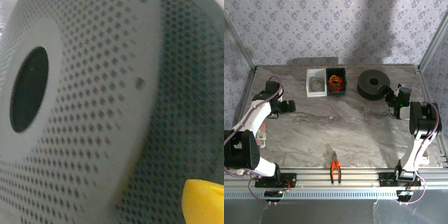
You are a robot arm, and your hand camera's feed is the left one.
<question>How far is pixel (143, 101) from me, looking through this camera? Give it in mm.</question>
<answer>75mm.</answer>
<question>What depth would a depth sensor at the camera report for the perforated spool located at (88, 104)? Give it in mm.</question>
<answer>97mm.</answer>
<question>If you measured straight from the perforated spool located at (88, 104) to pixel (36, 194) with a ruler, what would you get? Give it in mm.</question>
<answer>48mm.</answer>
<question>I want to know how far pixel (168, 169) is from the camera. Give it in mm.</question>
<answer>139mm.</answer>
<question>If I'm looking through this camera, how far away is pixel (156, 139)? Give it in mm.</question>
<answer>149mm.</answer>
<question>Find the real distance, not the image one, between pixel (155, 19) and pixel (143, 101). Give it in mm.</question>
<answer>26mm.</answer>
